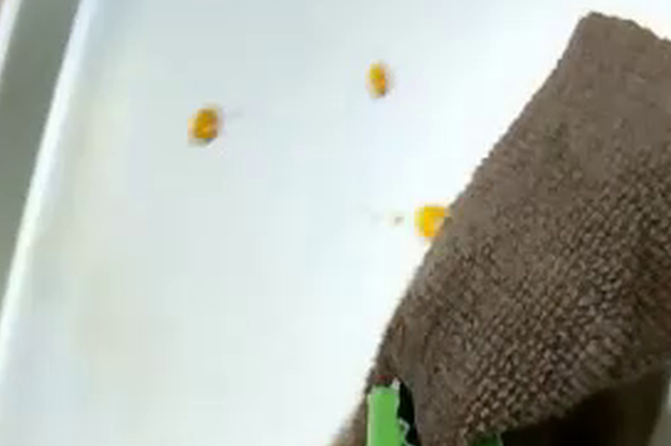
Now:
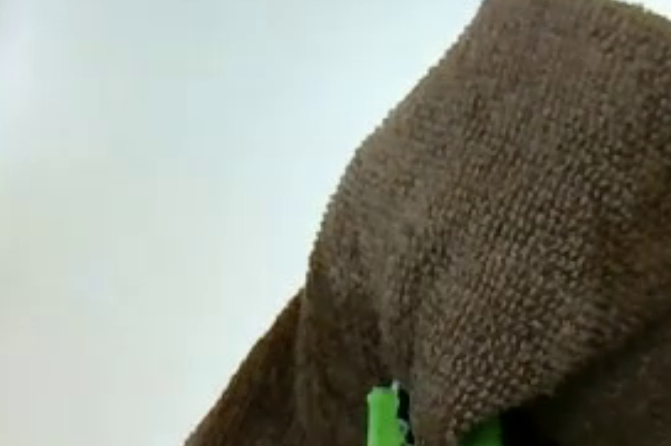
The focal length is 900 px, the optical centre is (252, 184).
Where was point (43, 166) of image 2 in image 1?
[193, 31]
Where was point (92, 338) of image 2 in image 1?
[234, 148]
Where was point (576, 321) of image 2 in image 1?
moved
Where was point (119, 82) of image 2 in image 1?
out of view
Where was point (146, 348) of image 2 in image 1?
[277, 147]
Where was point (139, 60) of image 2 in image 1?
out of view
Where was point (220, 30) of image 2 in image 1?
out of view
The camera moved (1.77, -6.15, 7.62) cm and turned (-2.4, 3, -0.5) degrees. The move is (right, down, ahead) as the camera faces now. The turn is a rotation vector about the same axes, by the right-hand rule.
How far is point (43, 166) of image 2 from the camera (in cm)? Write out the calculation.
Match in image 1: (193, 31)
Lens distortion: small
With the camera's turn undone = (193, 31) rotated by (2.4, -3, 0.5) degrees = (146, -10)
Parallax in y = -10 - 166 = -176 px
Pixels from centre = -10 - 184 = -194 px
Depth = (focal length * move down - pixels from centre * move ahead) / parallax = (900 * (-6.15) - (-194) * 7.62) / (-176) = (-5535 - (-1478.28)) / (-176) = -4056.72 / (-176) = 23.0 cm
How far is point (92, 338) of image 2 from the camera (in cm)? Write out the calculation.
Match in image 1: (234, 148)
Lens distortion: small
With the camera's turn undone = (234, 148) rotated by (2.4, -3, 0.5) degrees = (187, 110)
Parallax in y = 110 - 338 = -228 px
Pixels from centre = 110 - 184 = -74 px
Depth = (focal length * move down - pixels from centre * move ahead) / parallax = (900 * (-6.15) - (-74) * 7.62) / (-228) = (-5535 - (-563.88)) / (-228) = -4971.12 / (-228) = 21.8 cm
